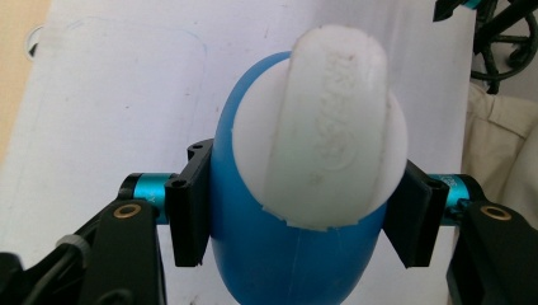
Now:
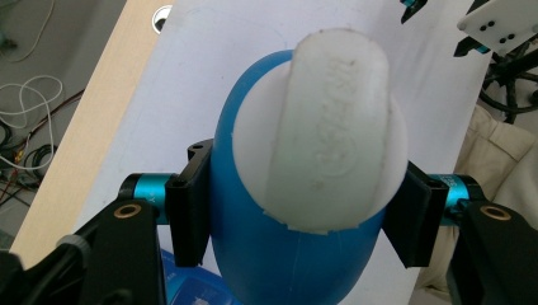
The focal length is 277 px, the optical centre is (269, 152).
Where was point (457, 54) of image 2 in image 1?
[437, 17]
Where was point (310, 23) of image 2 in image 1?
[233, 13]
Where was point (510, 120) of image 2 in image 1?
[494, 88]
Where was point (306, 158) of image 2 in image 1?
moved
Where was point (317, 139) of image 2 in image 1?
moved
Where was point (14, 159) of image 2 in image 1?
out of view
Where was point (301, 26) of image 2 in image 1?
[222, 19]
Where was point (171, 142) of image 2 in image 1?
[70, 210]
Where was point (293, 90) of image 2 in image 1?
moved
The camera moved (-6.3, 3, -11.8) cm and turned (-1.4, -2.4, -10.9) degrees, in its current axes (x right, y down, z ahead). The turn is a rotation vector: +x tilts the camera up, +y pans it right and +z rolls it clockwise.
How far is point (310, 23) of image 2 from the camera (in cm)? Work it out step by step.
In image 1: (233, 13)
Lens distortion: small
Corrected for the turn = (233, 13) rotated by (1.4, 2.4, 10.9) degrees = (272, 2)
Parallax in x = 272 − 310 = -38 px
Pixels from centre = 272 − 269 = 3 px
Depth = (focal length × move right − pixels from centre × move ahead) ÷ parallax = (277 × (-6.3) − 3 × (-11.8)) ÷ (-38) = (-1745.1 − (-35.4)) ÷ (-38) = -1709.7 ÷ (-38) = 45.0 cm
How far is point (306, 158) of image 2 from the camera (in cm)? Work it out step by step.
In image 1: it moved, so can't triangulate
Depth by eye ≈ 6.2 cm
